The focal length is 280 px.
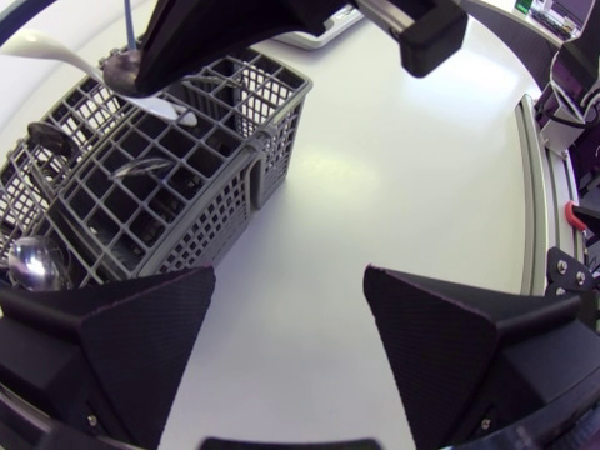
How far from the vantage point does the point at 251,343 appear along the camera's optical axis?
0.685 feet

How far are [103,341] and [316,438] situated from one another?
0.207 meters

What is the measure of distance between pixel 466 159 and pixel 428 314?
295mm

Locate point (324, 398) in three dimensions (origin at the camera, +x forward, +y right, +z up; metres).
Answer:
(0.193, 0.020, -0.136)

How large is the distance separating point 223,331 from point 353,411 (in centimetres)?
12.3

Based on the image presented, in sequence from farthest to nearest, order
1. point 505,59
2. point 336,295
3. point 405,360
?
point 505,59 > point 336,295 > point 405,360

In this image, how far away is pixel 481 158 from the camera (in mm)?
292

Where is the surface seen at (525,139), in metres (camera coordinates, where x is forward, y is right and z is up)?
(0.294, 0.322, 0.113)

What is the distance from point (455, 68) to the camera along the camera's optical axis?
1.218ft

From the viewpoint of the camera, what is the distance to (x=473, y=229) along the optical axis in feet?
0.833

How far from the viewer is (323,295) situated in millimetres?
226

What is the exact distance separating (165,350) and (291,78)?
174mm

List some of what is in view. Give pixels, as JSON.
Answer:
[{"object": "basket", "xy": [151, 175]}]

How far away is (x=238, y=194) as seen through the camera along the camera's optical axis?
7.07 inches

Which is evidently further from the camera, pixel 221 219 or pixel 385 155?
pixel 385 155

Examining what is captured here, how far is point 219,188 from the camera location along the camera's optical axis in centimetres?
15.0

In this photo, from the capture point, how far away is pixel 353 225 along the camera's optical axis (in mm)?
252

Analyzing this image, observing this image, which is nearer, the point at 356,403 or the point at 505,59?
the point at 356,403
